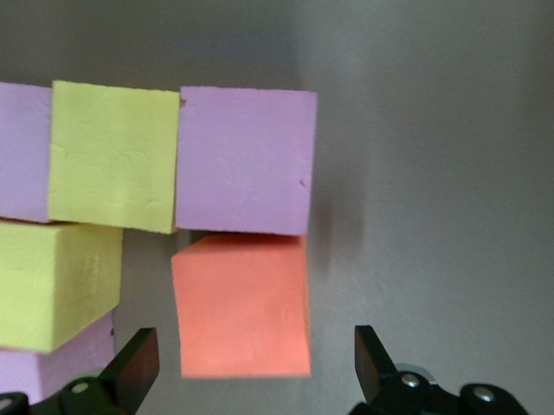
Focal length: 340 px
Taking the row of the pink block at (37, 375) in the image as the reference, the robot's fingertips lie above it.
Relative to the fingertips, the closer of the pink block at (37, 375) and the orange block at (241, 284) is the orange block.
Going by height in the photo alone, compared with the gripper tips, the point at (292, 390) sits lower.
